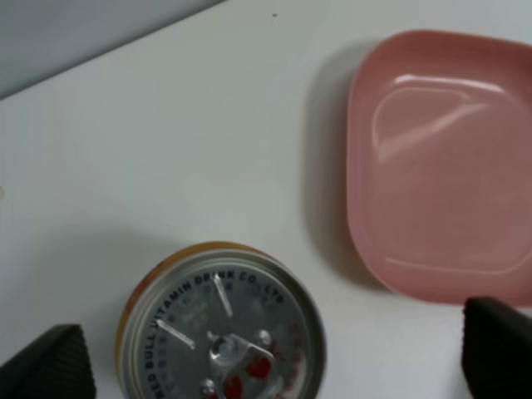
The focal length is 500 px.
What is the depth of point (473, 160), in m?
0.263
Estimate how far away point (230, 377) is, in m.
0.140
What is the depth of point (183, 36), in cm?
24.1
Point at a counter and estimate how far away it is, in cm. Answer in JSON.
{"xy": [167, 124], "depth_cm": 23.4}
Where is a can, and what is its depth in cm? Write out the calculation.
Pixel: (220, 333)
Edge pixels: (119, 320), (320, 320)
Apparent size = 320 - 119 = 201 px
Actual size: about 5.7 cm
Distance = focal length * actual size / apparent size = 500 * 5.7 / 201 = 14.2 cm
